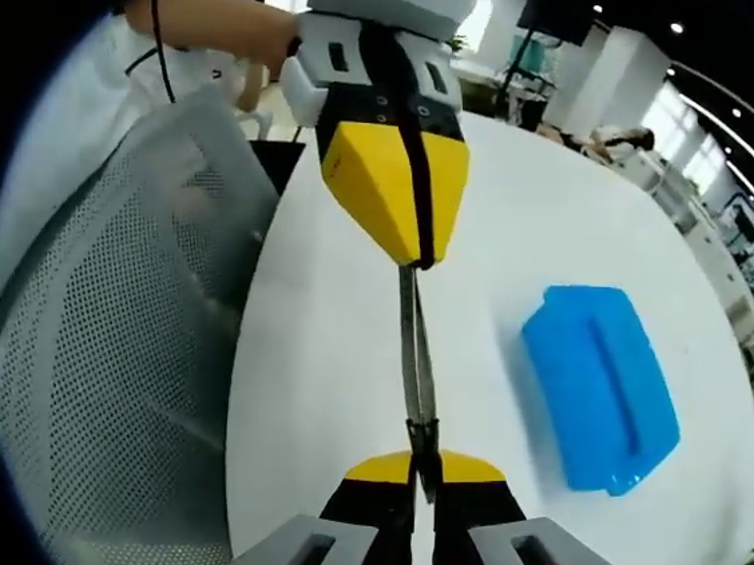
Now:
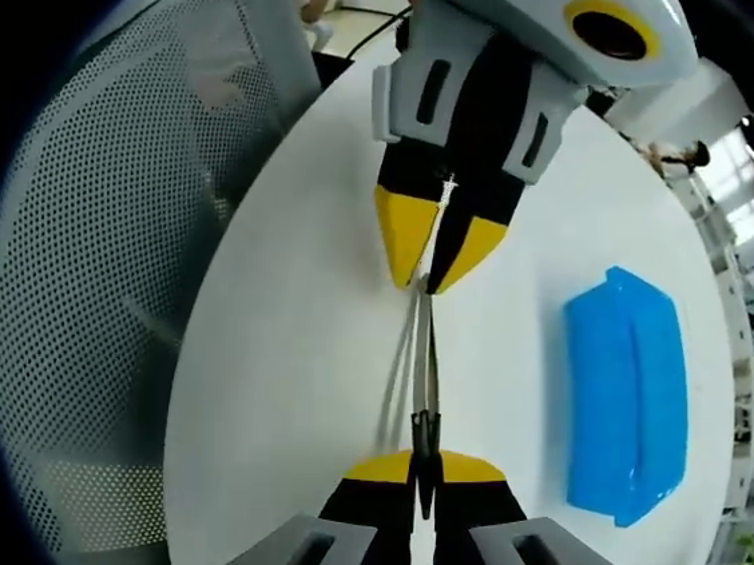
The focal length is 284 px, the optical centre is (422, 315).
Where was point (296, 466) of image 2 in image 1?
hidden
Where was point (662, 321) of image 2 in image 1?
[618, 311]
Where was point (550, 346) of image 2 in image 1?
[515, 367]
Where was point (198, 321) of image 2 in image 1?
[234, 415]
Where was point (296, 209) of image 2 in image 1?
[285, 313]
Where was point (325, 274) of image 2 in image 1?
[322, 360]
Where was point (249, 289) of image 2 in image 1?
[267, 383]
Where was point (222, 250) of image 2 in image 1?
[237, 357]
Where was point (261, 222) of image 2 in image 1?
[261, 329]
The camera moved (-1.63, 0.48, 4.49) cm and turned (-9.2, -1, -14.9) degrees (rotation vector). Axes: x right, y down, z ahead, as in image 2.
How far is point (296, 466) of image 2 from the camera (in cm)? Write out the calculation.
In image 1: hidden, so can't triangulate
Estimated depth ≈ 10.9 cm
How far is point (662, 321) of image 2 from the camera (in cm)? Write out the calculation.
In image 1: (618, 311)
Lens distortion: too large to triangulate
Estimated depth ≈ 19.0 cm
